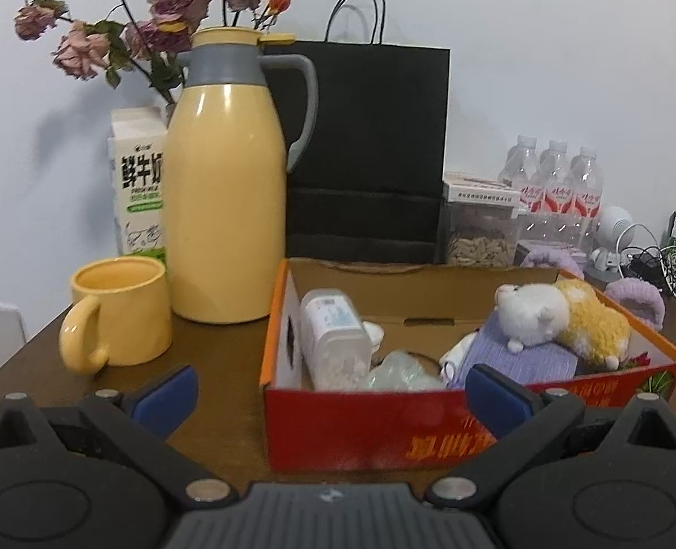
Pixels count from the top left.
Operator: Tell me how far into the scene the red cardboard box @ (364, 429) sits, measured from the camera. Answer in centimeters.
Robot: The depth is 23.6cm.
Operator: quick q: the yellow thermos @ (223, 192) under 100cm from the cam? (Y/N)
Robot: Y.
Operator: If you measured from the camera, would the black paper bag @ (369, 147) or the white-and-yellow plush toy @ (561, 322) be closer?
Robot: I'd say the white-and-yellow plush toy.
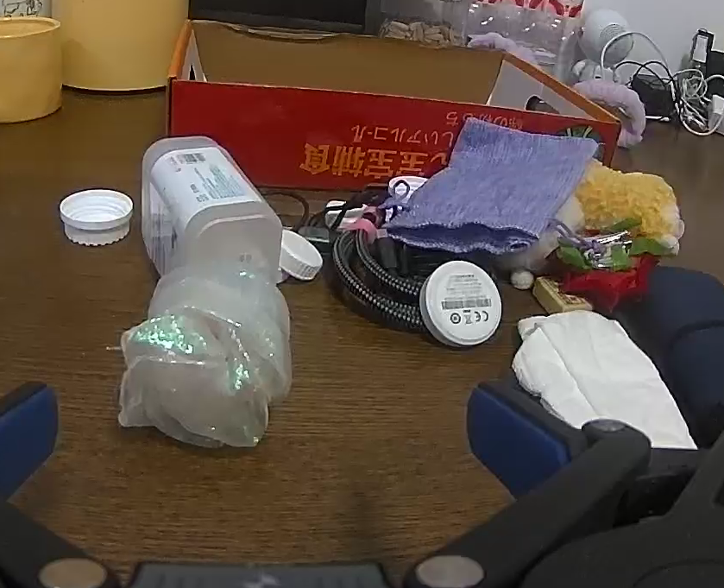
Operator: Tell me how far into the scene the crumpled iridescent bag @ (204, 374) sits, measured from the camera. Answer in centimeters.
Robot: The depth is 19.6cm.
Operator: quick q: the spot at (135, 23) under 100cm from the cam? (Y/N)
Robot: Y.
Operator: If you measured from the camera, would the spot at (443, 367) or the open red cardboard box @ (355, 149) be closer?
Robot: I'd say the spot at (443, 367).
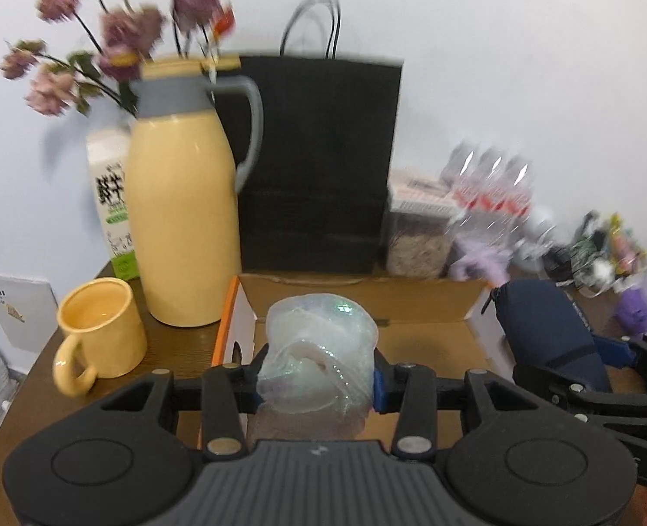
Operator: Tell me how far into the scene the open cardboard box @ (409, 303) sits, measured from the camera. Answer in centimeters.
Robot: The depth is 41.0cm.
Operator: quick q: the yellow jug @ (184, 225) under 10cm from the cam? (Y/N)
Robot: N.
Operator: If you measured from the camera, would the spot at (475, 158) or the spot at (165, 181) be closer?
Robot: I'd say the spot at (165, 181).
